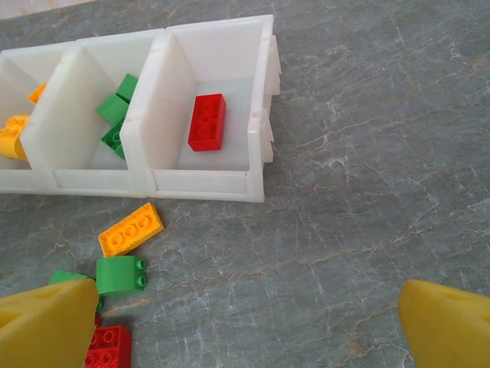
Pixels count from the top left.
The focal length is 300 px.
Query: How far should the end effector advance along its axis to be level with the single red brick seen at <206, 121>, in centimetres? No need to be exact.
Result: roughly 26 centimetres
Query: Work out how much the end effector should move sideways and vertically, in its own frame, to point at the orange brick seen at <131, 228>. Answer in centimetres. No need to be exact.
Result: left 12 centimetres, down 11 centimetres
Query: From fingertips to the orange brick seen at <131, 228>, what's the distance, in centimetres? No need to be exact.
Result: roughly 25 centimetres
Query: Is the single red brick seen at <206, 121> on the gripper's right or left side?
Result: left
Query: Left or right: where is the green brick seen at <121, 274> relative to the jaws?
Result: left
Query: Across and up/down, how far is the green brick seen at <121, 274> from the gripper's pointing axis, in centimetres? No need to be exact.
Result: left 12 centimetres, down 12 centimetres
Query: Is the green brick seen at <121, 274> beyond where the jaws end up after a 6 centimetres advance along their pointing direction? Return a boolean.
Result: true
